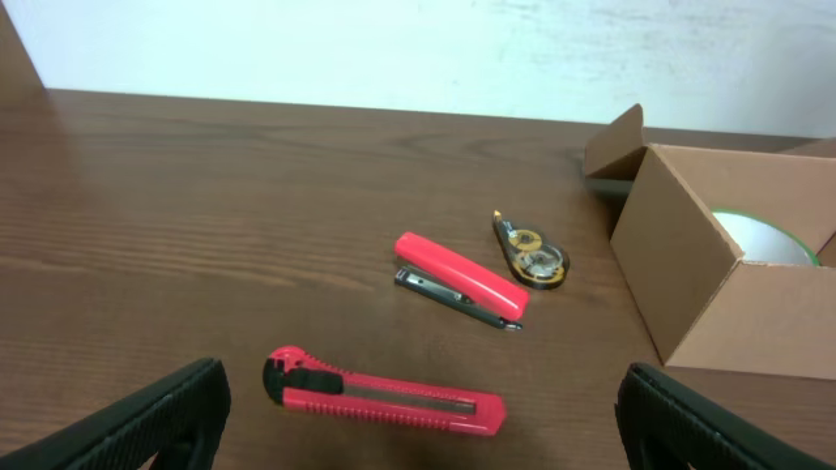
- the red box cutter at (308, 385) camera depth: 24.6 cm
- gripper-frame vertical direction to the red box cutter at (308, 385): down
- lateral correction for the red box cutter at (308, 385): left by 6.5 cm
